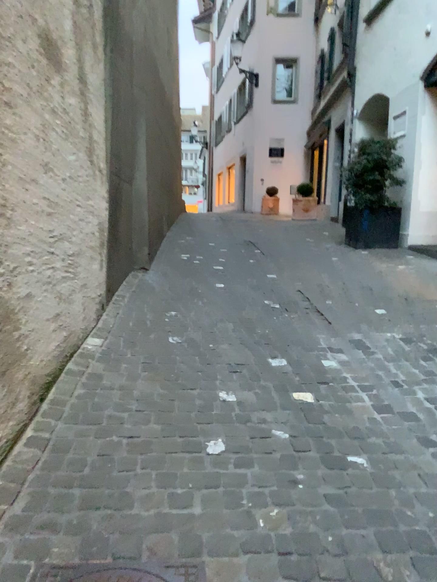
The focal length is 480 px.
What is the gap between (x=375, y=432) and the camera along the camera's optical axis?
7.31 ft

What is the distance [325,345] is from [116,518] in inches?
78.2

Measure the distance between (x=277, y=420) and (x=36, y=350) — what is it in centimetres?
117

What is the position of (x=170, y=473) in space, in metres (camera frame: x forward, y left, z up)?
(1.86, 0.18, -0.74)

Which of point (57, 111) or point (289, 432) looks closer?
point (289, 432)

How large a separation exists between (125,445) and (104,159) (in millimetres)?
2378

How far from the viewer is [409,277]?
4.99 meters

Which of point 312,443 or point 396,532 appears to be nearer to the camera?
point 396,532

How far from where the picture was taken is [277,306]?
4035mm

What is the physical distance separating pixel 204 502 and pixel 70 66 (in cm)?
247

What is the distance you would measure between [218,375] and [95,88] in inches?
85.4

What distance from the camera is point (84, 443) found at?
201 centimetres

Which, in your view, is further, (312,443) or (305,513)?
(312,443)

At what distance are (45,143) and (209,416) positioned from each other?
1547 mm

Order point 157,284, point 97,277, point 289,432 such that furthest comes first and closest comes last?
point 157,284 > point 97,277 > point 289,432

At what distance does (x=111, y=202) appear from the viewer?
401 cm

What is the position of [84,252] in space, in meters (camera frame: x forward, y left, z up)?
(3.03, 0.85, 0.21)

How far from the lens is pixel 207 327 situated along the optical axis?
3.45 meters

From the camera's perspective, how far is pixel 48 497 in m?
1.69

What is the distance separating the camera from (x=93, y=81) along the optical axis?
10.8 ft

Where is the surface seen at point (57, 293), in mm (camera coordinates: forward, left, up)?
(2453, 828, -45)

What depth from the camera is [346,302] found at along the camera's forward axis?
423 centimetres

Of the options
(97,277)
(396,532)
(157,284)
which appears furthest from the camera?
(157,284)
